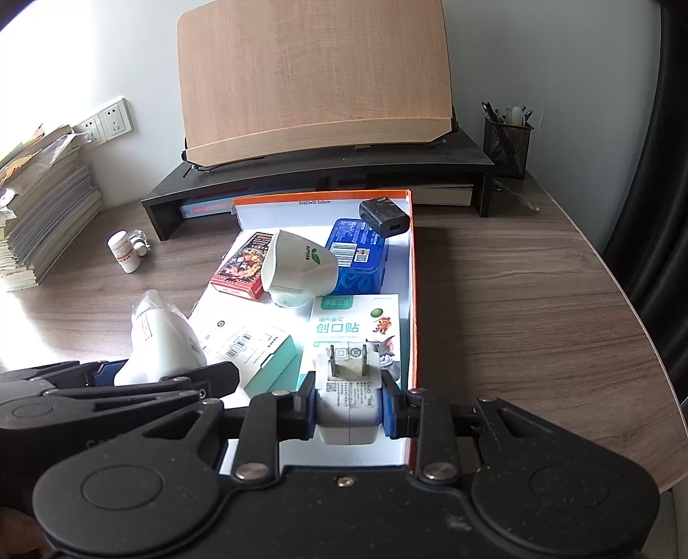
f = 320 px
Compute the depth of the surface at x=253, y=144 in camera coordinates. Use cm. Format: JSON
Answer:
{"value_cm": 39.0}
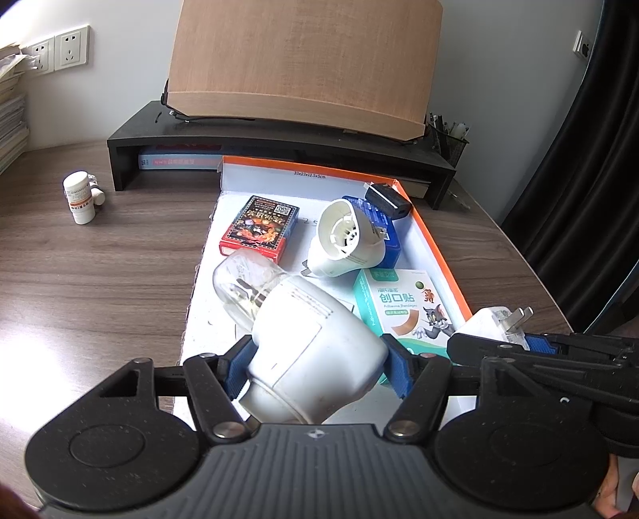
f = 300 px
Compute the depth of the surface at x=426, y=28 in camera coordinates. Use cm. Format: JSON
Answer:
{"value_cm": 32.5}
